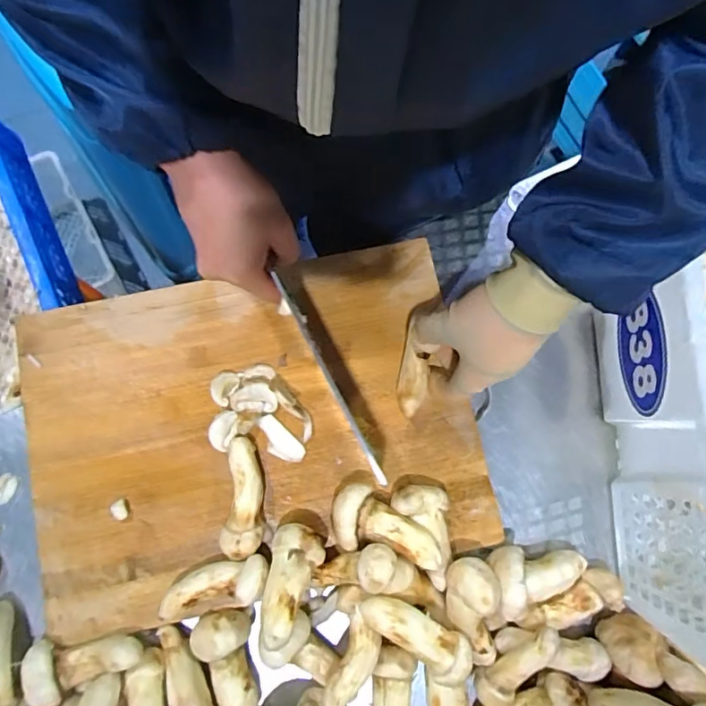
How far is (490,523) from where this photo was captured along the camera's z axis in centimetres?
44.5

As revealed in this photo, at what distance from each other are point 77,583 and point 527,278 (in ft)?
1.359

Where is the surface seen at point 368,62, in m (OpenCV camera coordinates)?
(0.005, -0.098, 0.176)

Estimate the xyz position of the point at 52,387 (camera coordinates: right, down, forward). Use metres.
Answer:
(-0.260, 0.029, 0.448)

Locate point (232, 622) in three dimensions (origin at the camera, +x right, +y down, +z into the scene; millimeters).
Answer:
(-95, 211, 409)

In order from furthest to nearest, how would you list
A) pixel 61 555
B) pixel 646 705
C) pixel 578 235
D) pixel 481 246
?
pixel 481 246 → pixel 61 555 → pixel 646 705 → pixel 578 235

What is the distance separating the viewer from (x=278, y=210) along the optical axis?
358 mm

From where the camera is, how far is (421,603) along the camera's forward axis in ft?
1.373

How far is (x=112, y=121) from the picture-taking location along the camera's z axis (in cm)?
29.7

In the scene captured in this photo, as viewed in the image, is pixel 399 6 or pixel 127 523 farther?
pixel 127 523

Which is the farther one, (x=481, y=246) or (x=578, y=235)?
(x=481, y=246)

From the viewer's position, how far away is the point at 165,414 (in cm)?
44.5

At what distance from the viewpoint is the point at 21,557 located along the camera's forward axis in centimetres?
43.9

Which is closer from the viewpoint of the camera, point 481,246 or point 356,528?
point 356,528

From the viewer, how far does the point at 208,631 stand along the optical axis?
405 millimetres

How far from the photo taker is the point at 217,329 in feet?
1.514

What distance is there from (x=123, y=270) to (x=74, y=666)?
1.067 meters

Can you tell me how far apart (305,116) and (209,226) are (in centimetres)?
14.8

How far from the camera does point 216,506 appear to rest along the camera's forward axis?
435mm

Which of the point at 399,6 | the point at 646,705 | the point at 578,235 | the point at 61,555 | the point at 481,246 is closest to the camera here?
the point at 399,6

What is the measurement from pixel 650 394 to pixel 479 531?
0.572ft

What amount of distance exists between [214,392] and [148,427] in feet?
0.212

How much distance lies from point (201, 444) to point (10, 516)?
0.577 ft
